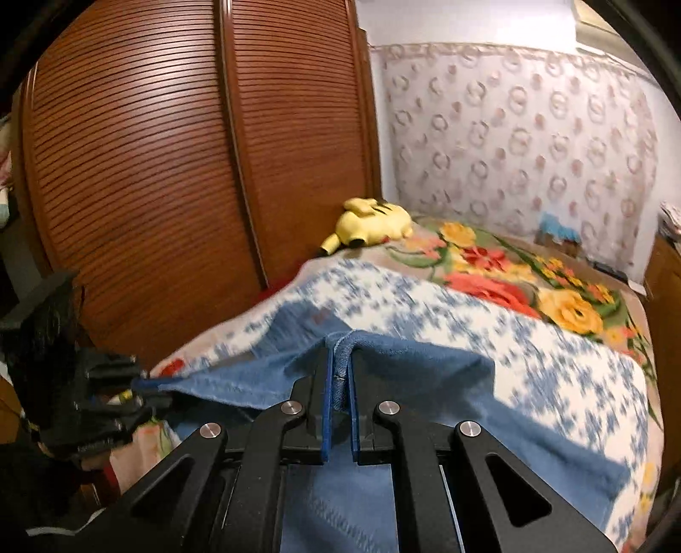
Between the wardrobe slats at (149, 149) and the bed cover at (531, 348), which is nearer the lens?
bed cover
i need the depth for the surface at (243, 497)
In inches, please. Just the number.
1.7
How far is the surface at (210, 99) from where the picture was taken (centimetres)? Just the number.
57.8
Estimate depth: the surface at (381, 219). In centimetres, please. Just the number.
114.4
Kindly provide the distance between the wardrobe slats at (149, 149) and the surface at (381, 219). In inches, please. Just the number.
36.9
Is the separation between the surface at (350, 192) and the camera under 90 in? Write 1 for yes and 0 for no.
1
